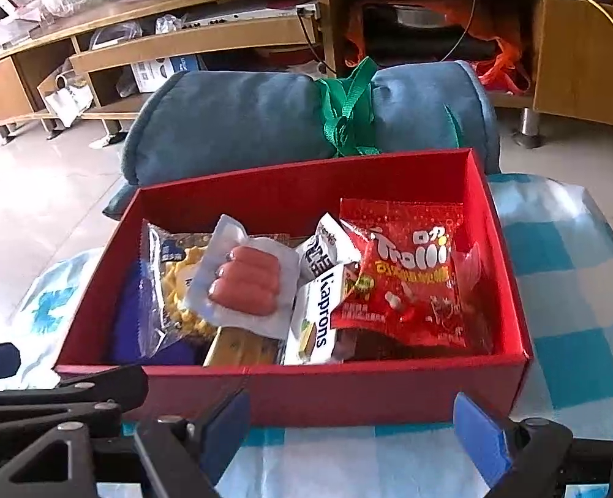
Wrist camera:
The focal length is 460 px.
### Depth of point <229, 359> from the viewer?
~26.5 cm.

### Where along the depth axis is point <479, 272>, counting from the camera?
~29.0 cm.

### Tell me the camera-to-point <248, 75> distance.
~49.3 cm.

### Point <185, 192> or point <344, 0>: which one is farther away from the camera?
Point <344, 0>.

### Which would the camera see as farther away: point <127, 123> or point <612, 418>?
Point <127, 123>.

